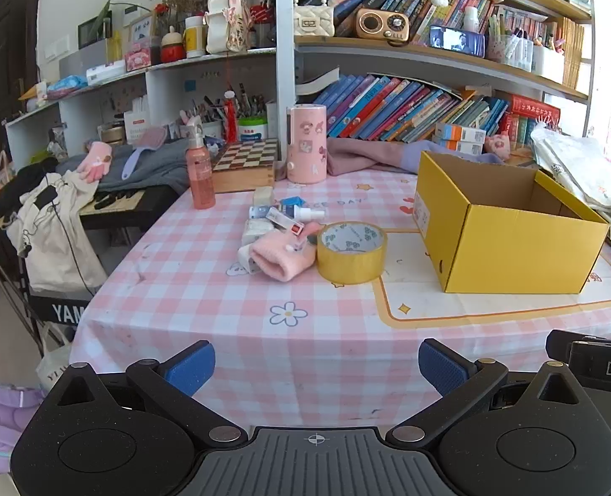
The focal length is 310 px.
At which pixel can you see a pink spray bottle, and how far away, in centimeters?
[199, 174], 52.3 centimeters

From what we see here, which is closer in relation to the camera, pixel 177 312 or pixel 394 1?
pixel 177 312

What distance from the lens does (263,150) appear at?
2.368 ft

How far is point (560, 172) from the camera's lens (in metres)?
0.536

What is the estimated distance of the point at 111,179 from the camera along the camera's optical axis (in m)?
0.642

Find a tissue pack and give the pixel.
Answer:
(256, 231)

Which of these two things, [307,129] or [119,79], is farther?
[119,79]

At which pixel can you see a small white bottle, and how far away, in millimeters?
(306,214), 478 millimeters

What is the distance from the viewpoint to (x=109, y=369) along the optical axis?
0.355 meters

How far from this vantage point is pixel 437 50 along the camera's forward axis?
25.00 inches

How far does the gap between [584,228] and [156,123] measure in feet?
3.400

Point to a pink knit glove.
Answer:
(279, 255)

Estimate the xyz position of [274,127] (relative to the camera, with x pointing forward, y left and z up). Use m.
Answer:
(0.823, 0.087, 0.335)

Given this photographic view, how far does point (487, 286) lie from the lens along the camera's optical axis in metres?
0.336

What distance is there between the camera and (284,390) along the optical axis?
1.127ft

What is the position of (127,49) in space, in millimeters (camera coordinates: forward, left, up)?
(718, 562, 631)

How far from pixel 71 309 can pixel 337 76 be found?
1.139 meters

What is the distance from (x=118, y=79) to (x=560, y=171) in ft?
4.072

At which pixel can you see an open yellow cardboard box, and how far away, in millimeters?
[514,245], 299 millimeters

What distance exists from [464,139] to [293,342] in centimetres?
75.2

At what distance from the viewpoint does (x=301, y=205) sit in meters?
0.538

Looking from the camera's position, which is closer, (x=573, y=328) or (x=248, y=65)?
(x=573, y=328)

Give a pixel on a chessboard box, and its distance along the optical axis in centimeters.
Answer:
[245,164], 63.2 centimeters
